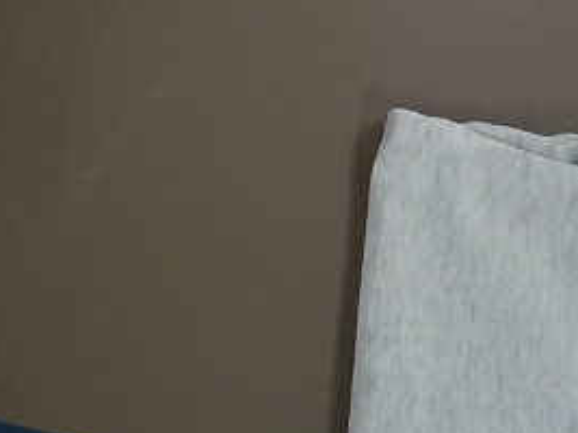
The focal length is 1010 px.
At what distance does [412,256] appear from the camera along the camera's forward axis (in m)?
0.345

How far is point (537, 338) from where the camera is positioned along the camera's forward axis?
0.356 m

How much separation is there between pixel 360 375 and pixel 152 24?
0.134 meters

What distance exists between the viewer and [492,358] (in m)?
0.349

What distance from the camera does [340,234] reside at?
34.5 cm

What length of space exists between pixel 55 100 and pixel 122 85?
0.84 inches

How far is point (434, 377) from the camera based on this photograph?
1.118 feet

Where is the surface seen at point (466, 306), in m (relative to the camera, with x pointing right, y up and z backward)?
(0.061, -0.031, -0.348)

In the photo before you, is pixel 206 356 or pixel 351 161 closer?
pixel 206 356

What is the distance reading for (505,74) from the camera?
1.231 ft

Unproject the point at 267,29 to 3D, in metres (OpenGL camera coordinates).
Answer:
(-0.008, 0.065, -0.350)

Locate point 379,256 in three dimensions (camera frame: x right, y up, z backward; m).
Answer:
(0.031, -0.013, -0.342)

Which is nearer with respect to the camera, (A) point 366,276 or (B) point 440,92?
(A) point 366,276

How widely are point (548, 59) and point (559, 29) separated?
0.014m

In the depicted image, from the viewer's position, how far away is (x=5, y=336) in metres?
0.310

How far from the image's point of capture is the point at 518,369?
13.84 inches

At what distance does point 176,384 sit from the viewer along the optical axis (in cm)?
32.2

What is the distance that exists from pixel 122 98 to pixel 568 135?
0.166m

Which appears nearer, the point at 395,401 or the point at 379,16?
the point at 395,401

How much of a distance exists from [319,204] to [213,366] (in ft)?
0.208

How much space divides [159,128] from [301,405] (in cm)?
10.0
